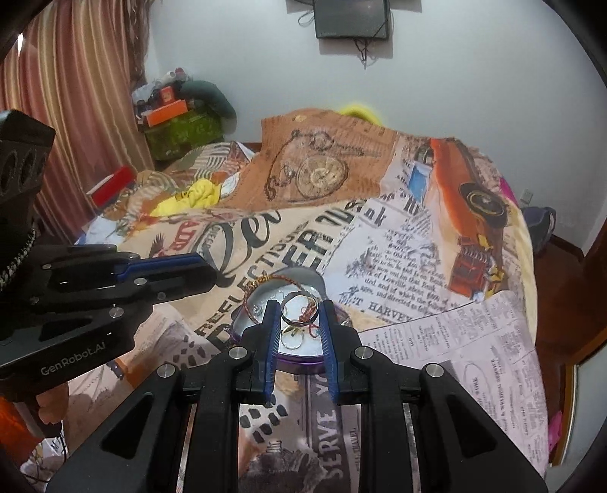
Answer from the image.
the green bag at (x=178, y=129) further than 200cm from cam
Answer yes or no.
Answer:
No.
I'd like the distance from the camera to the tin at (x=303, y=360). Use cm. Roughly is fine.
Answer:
The distance from the camera to the tin at (x=303, y=360) is 16cm.
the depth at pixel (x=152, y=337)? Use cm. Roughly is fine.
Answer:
Pixel (x=152, y=337) is at a depth of 21cm.
